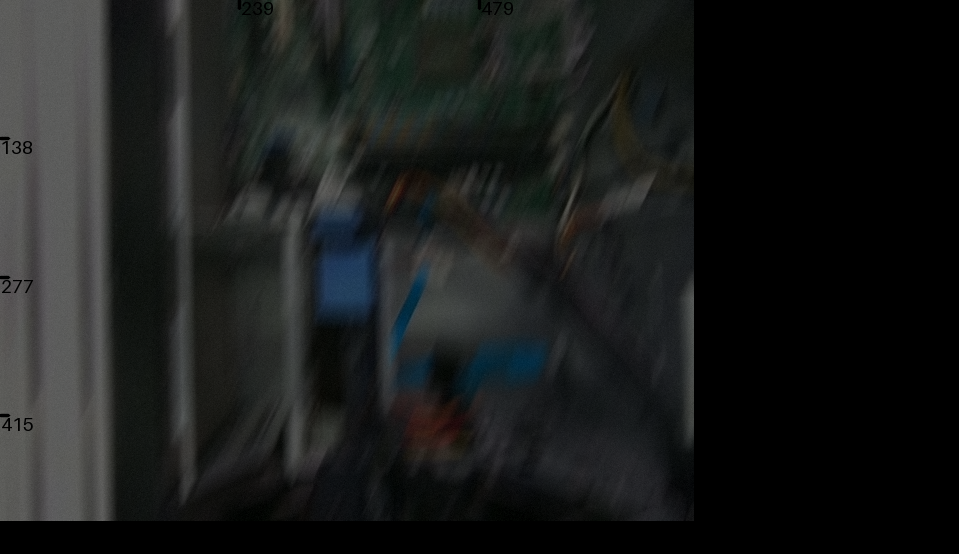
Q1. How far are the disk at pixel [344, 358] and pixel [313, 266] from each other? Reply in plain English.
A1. I get 1.6 inches.

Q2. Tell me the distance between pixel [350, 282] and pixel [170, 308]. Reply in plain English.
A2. That's roughly 2.7 inches.

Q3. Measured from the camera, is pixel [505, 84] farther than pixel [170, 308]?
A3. yep

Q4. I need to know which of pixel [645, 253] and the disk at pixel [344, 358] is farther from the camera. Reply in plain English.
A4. Farther: pixel [645, 253]

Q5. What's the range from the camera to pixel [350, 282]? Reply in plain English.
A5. Pixel [350, 282] sits about 6.7 inches away.

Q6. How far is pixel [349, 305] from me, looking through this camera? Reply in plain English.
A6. Estimated at 6.7 inches.

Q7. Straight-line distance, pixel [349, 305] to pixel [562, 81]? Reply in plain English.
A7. My estimate is 10.3 inches.

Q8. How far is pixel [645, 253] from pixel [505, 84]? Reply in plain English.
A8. Just about 6.2 inches.

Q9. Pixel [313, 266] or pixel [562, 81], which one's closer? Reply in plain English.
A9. Pixel [313, 266] is in front.

